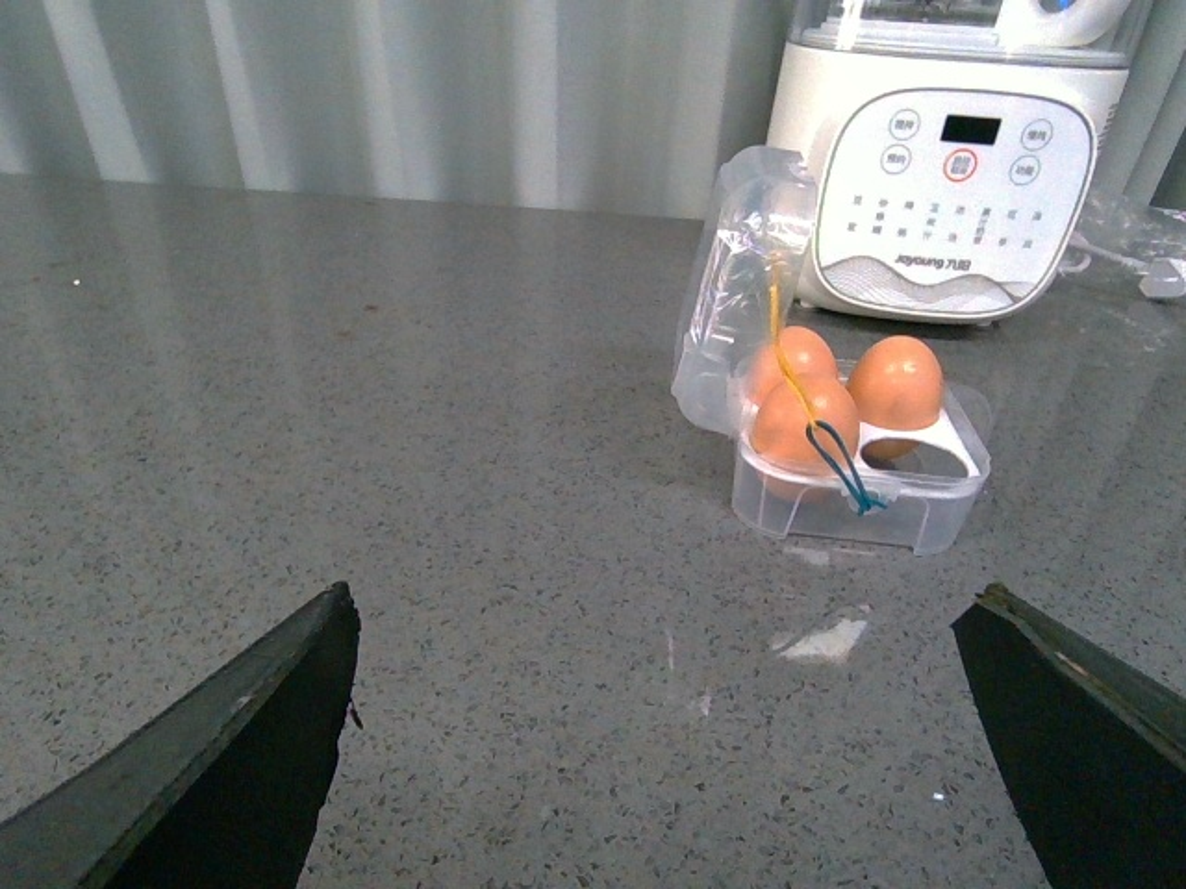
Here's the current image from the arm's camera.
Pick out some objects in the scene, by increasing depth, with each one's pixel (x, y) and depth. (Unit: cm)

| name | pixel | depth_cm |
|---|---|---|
| clear plastic bag | [760, 217] | 25.3 |
| clear plastic container | [929, 493] | 28.7 |
| orange egg | [779, 426] | 29.4 |
| orange egg | [897, 384] | 32.4 |
| orange egg | [807, 352] | 32.5 |
| clear plastic bag | [1118, 241] | 63.7 |

